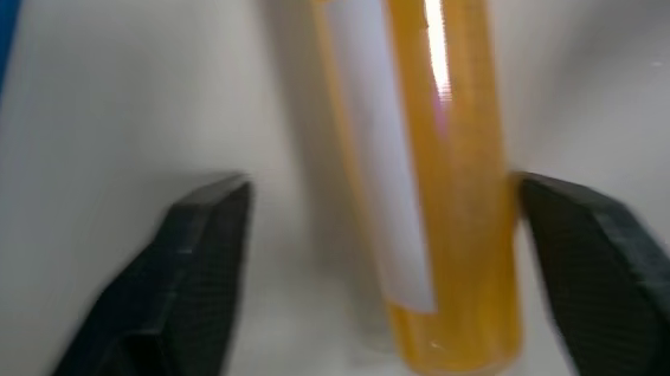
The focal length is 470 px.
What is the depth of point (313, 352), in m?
0.12
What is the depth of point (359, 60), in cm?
8.0
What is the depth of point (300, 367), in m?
0.12
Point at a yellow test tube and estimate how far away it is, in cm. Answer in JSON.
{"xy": [414, 137], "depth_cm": 8.2}
